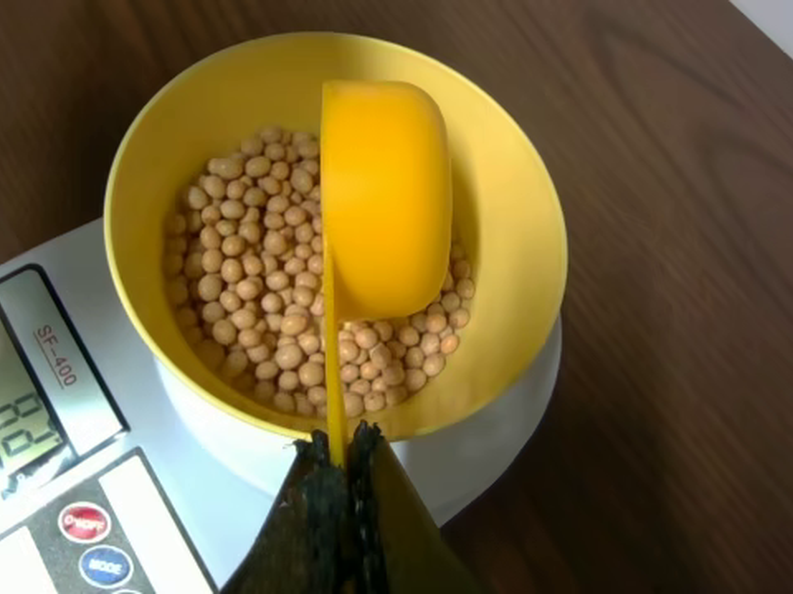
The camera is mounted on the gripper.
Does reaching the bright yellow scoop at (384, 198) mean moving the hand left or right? Right.
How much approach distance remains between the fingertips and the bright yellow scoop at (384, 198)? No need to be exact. Roughly 45 mm.
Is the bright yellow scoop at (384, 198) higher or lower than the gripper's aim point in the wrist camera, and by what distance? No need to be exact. 41 mm up.
